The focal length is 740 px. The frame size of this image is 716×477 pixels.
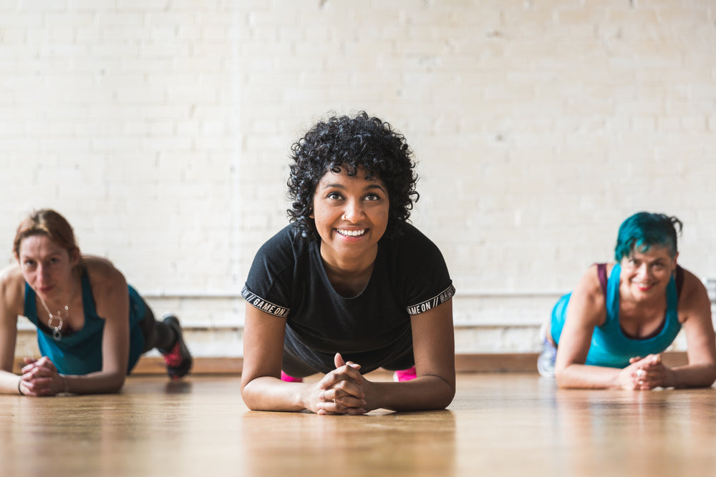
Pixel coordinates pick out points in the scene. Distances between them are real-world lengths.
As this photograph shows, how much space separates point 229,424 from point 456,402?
843 millimetres

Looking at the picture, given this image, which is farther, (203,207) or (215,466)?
(203,207)

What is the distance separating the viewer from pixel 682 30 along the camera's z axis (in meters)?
4.80

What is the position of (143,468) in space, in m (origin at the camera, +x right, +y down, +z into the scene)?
(-0.30, 0.33, 1.05)

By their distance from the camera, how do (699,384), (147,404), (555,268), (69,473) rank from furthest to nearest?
(555,268)
(699,384)
(147,404)
(69,473)

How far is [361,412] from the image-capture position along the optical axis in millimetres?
1717

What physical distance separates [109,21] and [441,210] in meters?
2.50

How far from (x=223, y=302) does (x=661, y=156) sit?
2.98 metres

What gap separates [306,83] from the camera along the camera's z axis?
15.8 ft

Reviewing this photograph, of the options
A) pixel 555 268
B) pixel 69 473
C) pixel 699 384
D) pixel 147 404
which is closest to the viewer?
pixel 69 473

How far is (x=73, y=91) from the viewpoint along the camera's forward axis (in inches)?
190

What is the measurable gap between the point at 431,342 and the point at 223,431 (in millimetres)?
610

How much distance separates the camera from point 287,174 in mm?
4789

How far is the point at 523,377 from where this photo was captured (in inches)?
156

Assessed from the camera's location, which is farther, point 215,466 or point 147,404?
point 147,404

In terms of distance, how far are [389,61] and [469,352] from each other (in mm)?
1950

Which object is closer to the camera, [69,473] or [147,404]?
[69,473]

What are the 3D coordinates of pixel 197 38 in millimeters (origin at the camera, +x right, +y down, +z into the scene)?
(-1049, -1310, 4848)

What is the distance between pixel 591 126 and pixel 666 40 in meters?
0.75

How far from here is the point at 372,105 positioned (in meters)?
4.80

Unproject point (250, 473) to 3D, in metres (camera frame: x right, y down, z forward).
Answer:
(-0.14, 0.31, 0.99)

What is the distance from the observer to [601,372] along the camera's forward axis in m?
2.70

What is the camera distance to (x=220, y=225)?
189 inches
